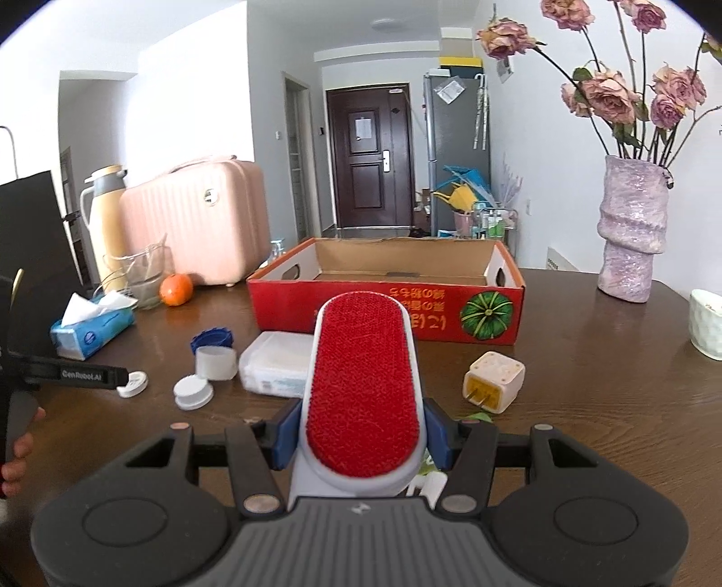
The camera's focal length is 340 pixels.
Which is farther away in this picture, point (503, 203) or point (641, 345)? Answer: That's point (503, 203).
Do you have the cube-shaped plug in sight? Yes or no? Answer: Yes.
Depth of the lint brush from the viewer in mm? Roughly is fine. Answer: Approximately 132 millimetres.
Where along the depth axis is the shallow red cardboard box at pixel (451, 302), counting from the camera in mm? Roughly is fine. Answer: The shallow red cardboard box at pixel (451, 302) sits about 341 millimetres away.
